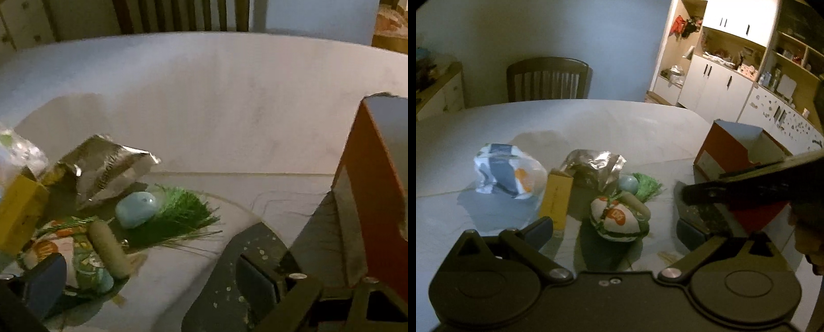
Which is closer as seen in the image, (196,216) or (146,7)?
(196,216)

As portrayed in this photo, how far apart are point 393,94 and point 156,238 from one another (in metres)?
0.37

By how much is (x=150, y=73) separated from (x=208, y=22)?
71.1cm

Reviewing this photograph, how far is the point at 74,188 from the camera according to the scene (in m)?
0.29

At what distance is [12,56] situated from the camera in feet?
1.66

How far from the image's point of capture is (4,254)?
258 mm

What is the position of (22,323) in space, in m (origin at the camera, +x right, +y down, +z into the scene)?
(-0.040, 0.035, 0.060)

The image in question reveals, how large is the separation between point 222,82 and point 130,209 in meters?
0.22

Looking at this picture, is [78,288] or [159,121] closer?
[78,288]

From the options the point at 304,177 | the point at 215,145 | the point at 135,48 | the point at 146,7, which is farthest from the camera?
the point at 146,7

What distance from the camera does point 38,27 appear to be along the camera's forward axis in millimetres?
983

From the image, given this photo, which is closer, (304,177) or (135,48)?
(304,177)

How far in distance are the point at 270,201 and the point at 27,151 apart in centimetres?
24.2

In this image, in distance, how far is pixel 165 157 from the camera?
0.33 m

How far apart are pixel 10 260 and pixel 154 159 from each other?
0.16 m

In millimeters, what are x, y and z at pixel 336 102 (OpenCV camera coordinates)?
(165, -78, 385)

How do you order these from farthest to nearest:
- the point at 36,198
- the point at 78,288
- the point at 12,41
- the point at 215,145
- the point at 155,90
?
the point at 12,41 → the point at 155,90 → the point at 215,145 → the point at 36,198 → the point at 78,288

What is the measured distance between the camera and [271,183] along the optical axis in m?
0.31

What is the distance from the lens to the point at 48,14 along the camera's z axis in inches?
41.14

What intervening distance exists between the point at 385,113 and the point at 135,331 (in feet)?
0.82

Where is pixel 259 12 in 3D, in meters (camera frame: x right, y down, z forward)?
(0.215, -0.546, 1.096)

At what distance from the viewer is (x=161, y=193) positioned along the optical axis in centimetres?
30.1

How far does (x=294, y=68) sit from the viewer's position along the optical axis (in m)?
0.43
